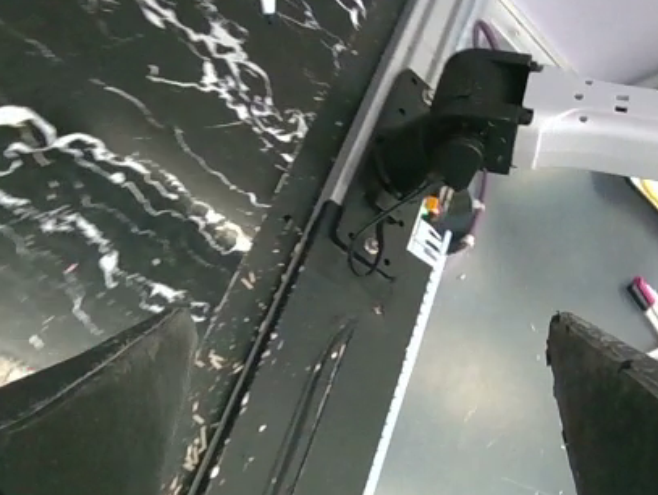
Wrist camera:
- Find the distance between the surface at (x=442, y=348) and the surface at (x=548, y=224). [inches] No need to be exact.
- 9 inches
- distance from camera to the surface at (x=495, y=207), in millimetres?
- 633 millimetres
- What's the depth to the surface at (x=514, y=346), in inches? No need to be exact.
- 24 inches
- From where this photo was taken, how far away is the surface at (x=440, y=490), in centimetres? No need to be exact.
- 51 centimetres
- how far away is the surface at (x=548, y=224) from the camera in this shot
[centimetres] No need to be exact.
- 68 centimetres
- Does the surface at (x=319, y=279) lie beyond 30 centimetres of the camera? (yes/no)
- yes
